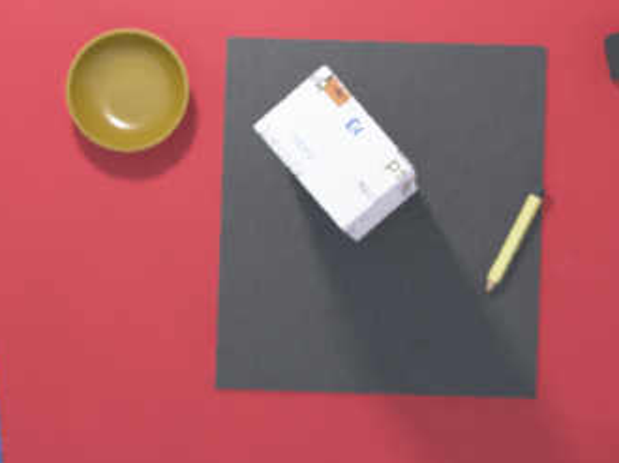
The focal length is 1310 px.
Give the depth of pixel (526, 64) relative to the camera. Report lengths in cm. 106.8 cm.
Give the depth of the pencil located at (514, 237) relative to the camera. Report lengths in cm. 105.2 cm.
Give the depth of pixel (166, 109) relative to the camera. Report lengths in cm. 109.1 cm.
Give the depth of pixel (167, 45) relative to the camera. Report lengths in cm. 107.2 cm.
